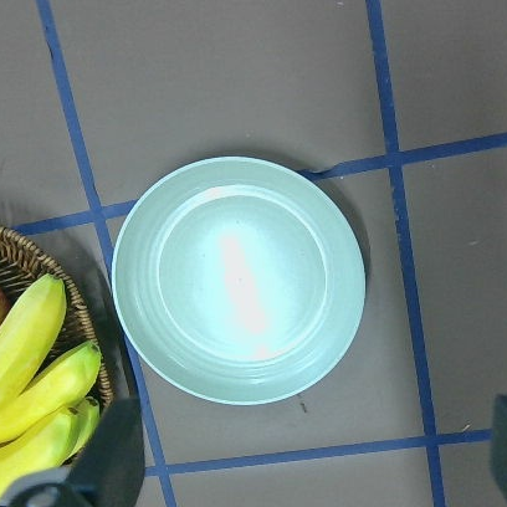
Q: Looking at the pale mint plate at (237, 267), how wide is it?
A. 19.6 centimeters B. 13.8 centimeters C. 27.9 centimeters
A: A.
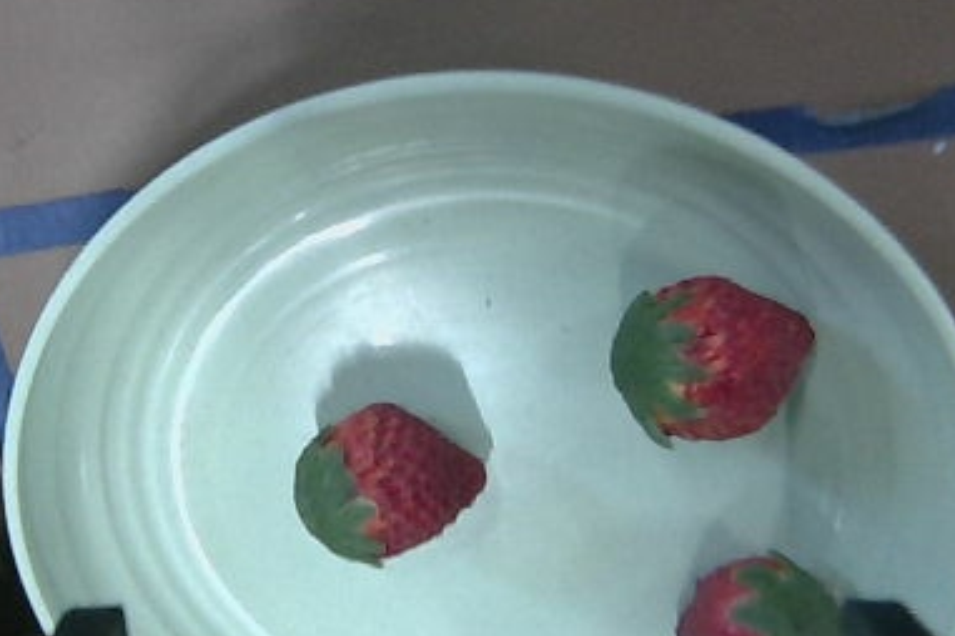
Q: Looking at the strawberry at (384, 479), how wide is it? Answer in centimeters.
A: 3.2 centimeters
